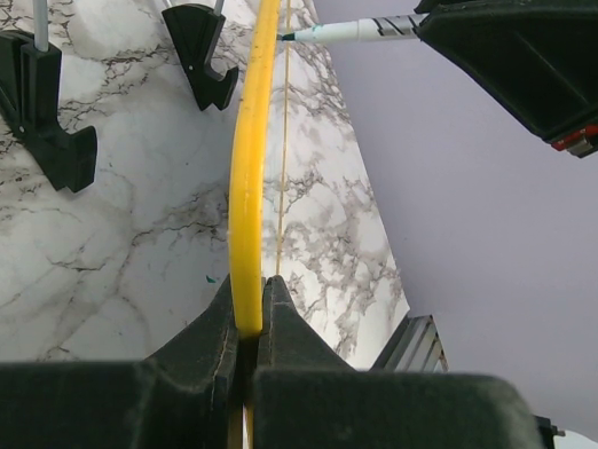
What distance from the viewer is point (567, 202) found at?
576 millimetres

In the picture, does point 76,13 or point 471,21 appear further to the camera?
point 76,13

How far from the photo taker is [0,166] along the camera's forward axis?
0.19 m

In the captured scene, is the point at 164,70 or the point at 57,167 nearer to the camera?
the point at 57,167

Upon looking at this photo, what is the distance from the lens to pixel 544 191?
1.918 ft

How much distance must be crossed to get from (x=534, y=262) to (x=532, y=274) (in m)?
0.02

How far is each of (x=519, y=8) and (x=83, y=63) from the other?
8.53 inches

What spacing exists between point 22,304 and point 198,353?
0.14 metres

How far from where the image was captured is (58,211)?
0.684 feet

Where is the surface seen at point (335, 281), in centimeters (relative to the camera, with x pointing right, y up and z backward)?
(3.6, -5.7, -45.2)

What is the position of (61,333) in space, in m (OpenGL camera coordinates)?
(-0.107, -0.049, -0.194)

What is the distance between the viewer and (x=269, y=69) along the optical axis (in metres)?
0.10

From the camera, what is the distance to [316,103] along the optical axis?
526 millimetres

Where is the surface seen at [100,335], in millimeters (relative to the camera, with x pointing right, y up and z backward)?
(-96, -54, -211)

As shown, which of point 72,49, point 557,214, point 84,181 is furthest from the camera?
point 557,214

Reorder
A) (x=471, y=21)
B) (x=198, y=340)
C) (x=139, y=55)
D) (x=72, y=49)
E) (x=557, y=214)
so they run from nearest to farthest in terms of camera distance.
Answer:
(x=198, y=340), (x=471, y=21), (x=72, y=49), (x=139, y=55), (x=557, y=214)

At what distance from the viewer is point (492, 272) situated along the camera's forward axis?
0.63m

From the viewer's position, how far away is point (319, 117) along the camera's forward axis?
1.716 feet

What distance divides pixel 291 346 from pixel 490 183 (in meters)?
0.59

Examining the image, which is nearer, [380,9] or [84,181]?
[84,181]

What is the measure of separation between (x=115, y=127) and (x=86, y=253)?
3.12 inches

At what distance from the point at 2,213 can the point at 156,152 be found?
0.11 metres

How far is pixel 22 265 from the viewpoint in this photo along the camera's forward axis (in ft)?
0.61
